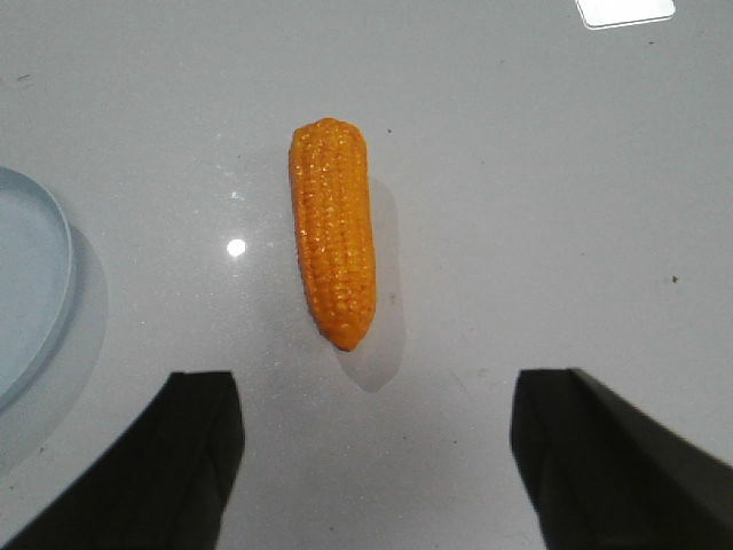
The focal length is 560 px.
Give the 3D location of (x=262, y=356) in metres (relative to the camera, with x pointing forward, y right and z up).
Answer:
(0.306, -0.054, -0.052)

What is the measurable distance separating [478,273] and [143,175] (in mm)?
224

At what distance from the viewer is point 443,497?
10.50 inches

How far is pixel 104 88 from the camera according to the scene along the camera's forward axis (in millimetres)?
410

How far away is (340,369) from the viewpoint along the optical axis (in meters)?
0.30

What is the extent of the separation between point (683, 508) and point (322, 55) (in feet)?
1.26

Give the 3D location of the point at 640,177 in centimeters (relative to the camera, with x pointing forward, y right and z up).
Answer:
(33.5, 16.4, 5.0)

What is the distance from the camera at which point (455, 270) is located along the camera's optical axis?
319 millimetres

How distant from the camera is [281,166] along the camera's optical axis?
14.32 inches

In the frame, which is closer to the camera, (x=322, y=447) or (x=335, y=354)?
(x=322, y=447)

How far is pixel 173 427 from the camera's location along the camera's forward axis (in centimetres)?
9.1

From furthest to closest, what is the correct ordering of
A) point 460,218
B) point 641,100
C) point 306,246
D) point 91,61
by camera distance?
1. point 91,61
2. point 641,100
3. point 460,218
4. point 306,246

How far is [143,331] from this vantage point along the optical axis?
319 millimetres

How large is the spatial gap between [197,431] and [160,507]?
16 millimetres

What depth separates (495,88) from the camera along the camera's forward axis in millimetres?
376

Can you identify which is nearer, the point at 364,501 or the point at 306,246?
the point at 364,501

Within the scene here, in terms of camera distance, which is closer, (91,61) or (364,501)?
(364,501)

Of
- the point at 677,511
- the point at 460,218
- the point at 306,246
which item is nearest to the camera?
the point at 677,511

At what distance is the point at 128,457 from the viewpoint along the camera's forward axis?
84 mm

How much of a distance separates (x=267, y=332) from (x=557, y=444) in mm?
238

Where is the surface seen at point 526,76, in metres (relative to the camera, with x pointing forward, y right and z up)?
(0.379, 0.109, 0.124)

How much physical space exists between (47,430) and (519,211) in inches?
11.23

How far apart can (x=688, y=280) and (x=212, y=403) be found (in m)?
0.29
